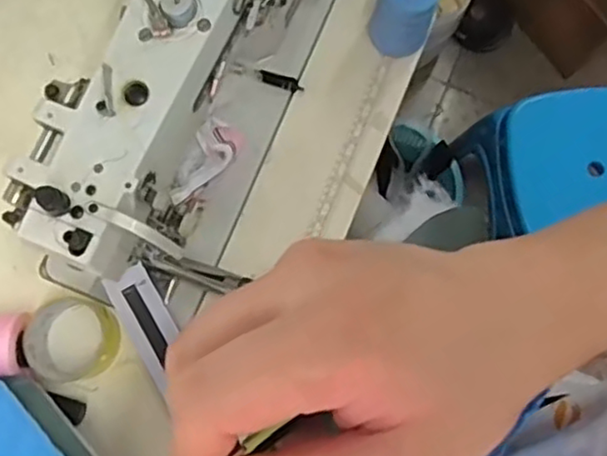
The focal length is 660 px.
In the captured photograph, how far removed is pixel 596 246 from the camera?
0.265 m

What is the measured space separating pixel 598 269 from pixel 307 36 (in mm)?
567

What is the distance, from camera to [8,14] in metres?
0.769

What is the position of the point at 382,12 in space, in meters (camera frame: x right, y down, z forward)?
(0.087, -0.236, 0.715)

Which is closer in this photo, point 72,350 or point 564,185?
point 72,350

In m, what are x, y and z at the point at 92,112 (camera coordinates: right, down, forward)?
(-0.173, -0.095, 0.532)

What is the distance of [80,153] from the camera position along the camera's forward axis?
0.528 m

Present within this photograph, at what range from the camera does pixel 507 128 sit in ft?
3.381

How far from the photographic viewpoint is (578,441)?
0.300 m

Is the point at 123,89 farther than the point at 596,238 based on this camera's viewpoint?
Yes

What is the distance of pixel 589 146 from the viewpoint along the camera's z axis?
1.020 m

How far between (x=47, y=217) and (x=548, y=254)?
400 mm

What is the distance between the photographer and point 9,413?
2.031ft

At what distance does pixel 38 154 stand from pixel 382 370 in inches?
17.36

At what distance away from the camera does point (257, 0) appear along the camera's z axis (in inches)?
23.37

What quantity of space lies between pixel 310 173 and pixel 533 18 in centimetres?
89.7

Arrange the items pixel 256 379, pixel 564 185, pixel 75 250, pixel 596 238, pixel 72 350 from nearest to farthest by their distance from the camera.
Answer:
pixel 256 379
pixel 596 238
pixel 75 250
pixel 72 350
pixel 564 185

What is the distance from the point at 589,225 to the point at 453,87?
1.225 m

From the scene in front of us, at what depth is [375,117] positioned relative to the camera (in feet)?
2.473

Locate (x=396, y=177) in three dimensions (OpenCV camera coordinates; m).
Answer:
(0.181, -0.101, 1.281)

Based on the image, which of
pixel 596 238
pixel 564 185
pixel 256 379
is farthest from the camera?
pixel 564 185

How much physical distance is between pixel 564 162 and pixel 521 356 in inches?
34.20
